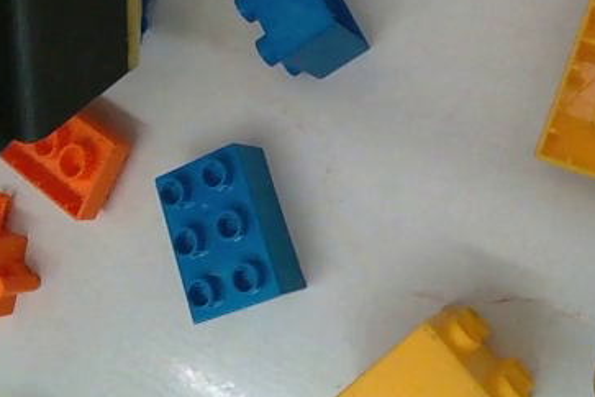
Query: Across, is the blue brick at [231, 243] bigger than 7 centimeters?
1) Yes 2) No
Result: 2
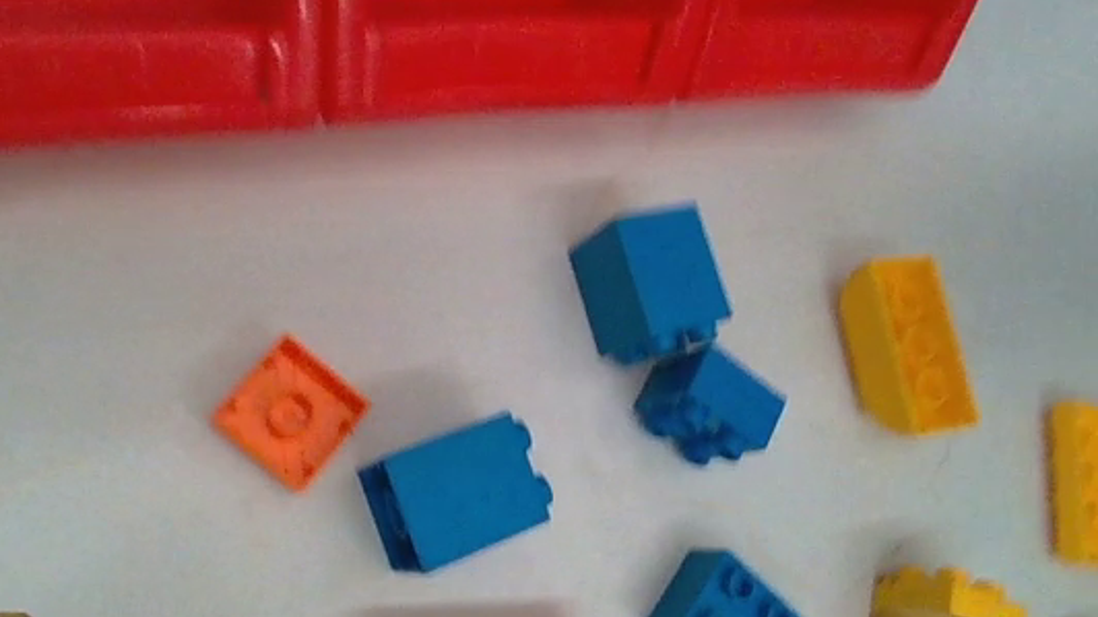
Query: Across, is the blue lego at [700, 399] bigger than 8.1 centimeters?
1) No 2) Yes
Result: 1
